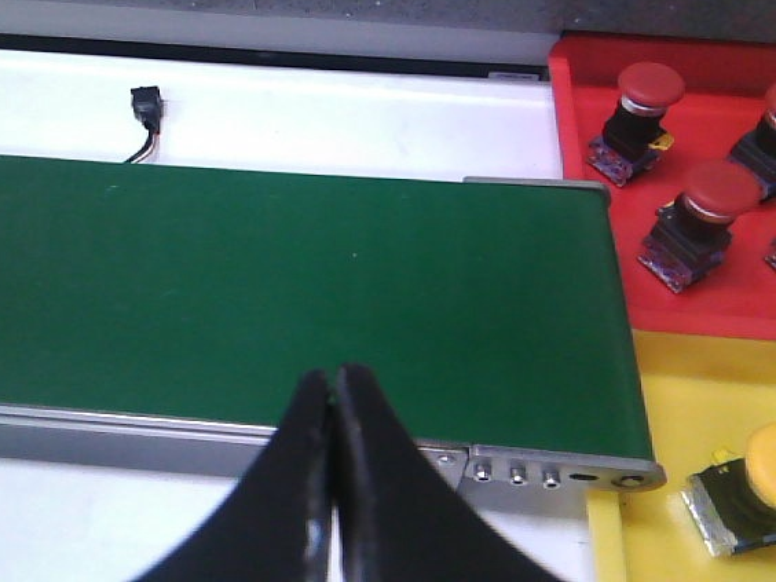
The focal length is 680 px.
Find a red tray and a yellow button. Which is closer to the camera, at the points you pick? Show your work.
Red tray: at (728, 76), depth ≈ 49.1 cm
Yellow button: at (762, 443), depth ≈ 27.4 cm
Compare the depths: 27.4 < 49.1
Answer: yellow button
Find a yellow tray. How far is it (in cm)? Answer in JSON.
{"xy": [710, 385], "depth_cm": 36.8}
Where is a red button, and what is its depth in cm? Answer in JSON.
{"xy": [652, 85], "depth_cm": 40.2}
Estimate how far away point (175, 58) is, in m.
0.554
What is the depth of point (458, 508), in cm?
7.3
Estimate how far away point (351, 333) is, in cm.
32.0
